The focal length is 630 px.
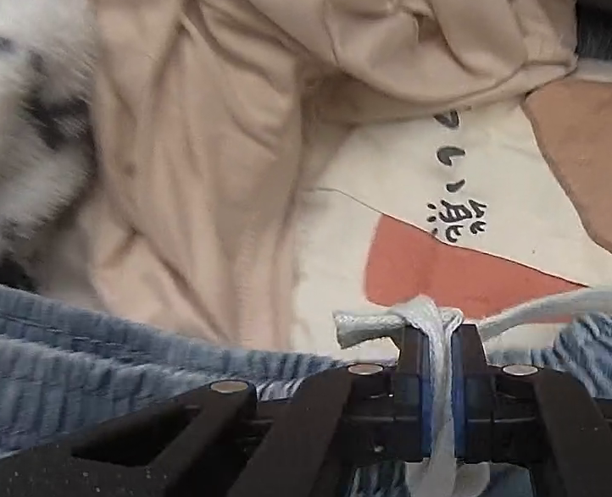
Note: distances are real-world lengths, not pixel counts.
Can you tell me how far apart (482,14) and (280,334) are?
155mm

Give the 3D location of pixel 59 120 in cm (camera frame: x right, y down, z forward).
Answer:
(-10.9, -5.2, 25.7)

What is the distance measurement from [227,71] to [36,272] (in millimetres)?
153

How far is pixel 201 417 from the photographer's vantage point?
0.280 feet

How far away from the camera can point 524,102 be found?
263mm

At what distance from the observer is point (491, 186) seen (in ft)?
0.829

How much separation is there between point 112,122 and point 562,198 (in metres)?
0.189

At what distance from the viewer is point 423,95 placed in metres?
0.253

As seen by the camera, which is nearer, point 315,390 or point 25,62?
point 315,390

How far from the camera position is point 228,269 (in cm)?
24.9

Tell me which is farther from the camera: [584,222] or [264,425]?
[584,222]

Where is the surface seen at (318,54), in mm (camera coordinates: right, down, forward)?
(3, -73, 233)

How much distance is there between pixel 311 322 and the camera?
0.248 metres

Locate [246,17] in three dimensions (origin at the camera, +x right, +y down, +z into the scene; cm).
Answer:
(-2.5, -8.7, 23.1)

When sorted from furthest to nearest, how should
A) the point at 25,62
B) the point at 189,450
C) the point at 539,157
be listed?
the point at 539,157 → the point at 25,62 → the point at 189,450

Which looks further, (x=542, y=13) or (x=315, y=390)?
(x=542, y=13)

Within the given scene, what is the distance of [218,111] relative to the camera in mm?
243

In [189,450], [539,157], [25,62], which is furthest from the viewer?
[539,157]

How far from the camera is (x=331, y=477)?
73 millimetres

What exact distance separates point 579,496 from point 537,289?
0.584 feet

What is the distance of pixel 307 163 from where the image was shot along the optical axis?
0.276m

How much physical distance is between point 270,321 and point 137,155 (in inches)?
3.33

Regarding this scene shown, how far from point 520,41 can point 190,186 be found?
153 millimetres
